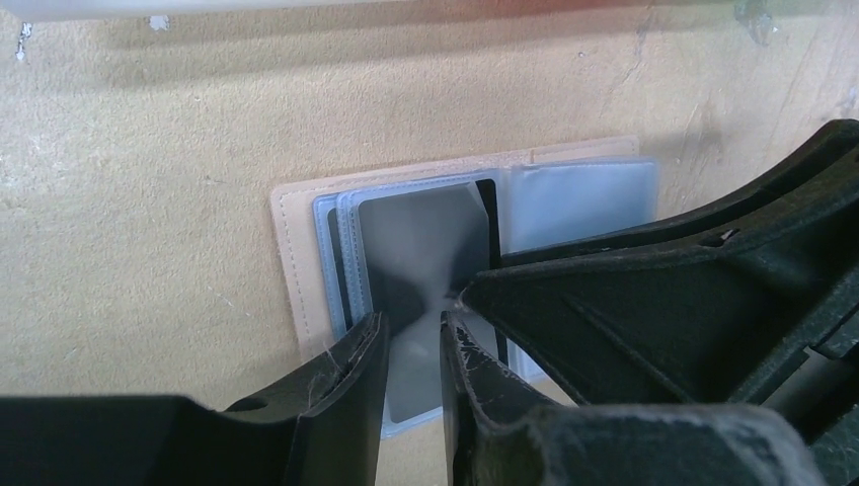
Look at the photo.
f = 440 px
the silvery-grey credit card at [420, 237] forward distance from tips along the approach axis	2.9 centimeters
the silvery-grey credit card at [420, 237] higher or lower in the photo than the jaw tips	higher
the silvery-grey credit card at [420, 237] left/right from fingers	right by 0.2 centimeters
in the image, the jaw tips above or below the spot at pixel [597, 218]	below
